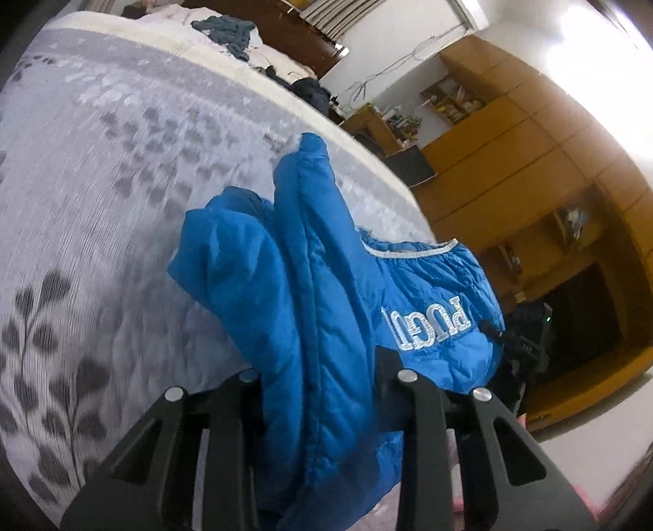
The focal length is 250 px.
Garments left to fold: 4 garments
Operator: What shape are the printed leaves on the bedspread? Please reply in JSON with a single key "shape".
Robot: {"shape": "oval"}
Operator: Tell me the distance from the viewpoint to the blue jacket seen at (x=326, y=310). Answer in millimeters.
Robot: 83 millimeters
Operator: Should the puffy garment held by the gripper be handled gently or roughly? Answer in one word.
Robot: Gently
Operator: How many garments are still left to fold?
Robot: 4 garments
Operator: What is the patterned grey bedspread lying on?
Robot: On the bed
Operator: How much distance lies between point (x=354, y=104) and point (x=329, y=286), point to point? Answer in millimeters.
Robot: 3277 millimeters
